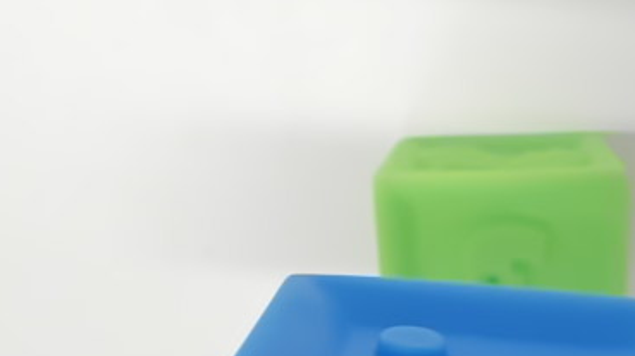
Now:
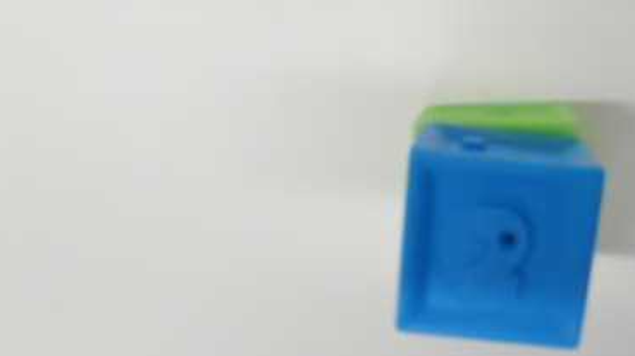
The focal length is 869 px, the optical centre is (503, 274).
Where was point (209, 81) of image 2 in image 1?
[83, 105]
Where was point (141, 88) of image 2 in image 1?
out of view
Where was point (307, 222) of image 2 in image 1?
[232, 303]
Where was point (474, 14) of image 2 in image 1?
[468, 8]
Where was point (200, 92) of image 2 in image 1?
[72, 120]
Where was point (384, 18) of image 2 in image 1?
[337, 13]
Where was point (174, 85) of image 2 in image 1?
[34, 110]
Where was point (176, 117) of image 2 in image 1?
[39, 156]
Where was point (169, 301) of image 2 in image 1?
out of view
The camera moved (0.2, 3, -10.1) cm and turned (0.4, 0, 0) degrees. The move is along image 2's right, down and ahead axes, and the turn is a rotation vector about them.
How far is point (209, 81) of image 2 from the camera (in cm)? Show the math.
Match in image 1: (83, 105)
Lens distortion: small
Without the rotation = (83, 105) rotated by (-0.4, 0, 0) degrees = (84, 111)
Disparity in x = 84 - 209 = -125 px
Pixels from centre = 84 - 503 = -419 px
Depth = (focal length * move right - pixels from centre * move ahead) / disparity = (869 * 0.2 - (-419) * (-10.1)) / (-125) = (173.8 - 4231.9) / (-125) = -4058.1 / (-125) = 32.5 cm
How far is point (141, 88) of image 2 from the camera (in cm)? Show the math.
Match in image 1: out of view, so can't triangulate
Estimated depth ~ 32.9 cm
